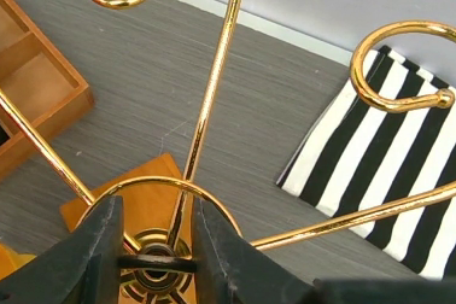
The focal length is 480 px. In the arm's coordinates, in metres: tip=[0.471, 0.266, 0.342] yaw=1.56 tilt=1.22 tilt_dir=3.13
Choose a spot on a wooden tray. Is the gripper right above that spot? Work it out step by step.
Wooden tray: at (42, 83)
Going straight down, the gripper lands at: (154, 286)
Gap right in the image: about -0.121 m
Gap up in the image: about 0.207 m
Image right, in the arm's axes = (cos(yaw), sin(yaw)) = (cos(1.56), sin(1.56)) = (0.011, 1.000)
Image up, in the arm's axes = (-sin(yaw), cos(yaw)) = (-1.000, 0.011)
Move = gap right * image right + gap up * image up = -0.121 * (0.011, 1.000) + 0.207 * (-1.000, 0.011) = (-0.208, -0.119) m
Goal = tip + move = (0.471, 0.266) + (-0.208, -0.119) = (0.263, 0.147) m
Distance to move = sqrt((-0.208)^2 + (-0.119)^2) = 0.240 m
Lined up (within 0.02 m)? 0.240 >= 0.02, so no
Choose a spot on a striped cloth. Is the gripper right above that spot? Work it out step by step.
Striped cloth: at (364, 158)
Going straight down, the gripper lands at: (154, 286)
Gap right in the image: about 0.214 m
Gap up in the image: about 0.125 m
Image right, in the arm's axes = (cos(yaw), sin(yaw)) = (cos(1.56), sin(1.56)) = (0.011, 1.000)
Image up, in the arm's axes = (-sin(yaw), cos(yaw)) = (-1.000, 0.011)
Move = gap right * image right + gap up * image up = 0.214 * (0.011, 1.000) + 0.125 * (-1.000, 0.011) = (-0.123, 0.215) m
Goal = tip + move = (0.471, 0.266) + (-0.123, 0.215) = (0.348, 0.481) m
Distance to move = sqrt((-0.123)^2 + 0.215^2) = 0.248 m
Lined up (within 0.02 m)? 0.248 >= 0.02, so no
